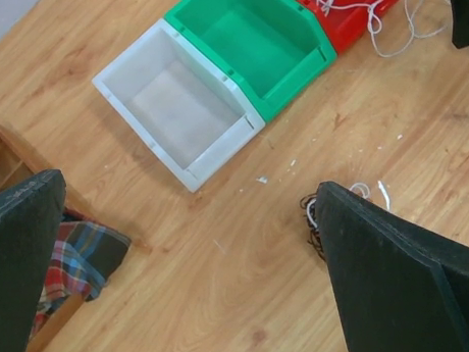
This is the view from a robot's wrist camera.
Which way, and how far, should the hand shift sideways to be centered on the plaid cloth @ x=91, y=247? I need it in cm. That's 10.3 centimetres left.
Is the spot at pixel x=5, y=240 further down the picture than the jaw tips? Yes.
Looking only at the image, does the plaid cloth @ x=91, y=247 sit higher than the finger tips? No.
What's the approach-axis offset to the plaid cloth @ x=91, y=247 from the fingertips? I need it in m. Looks like 0.114 metres.
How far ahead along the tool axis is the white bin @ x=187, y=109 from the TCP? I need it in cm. Approximately 31.6 centimetres.
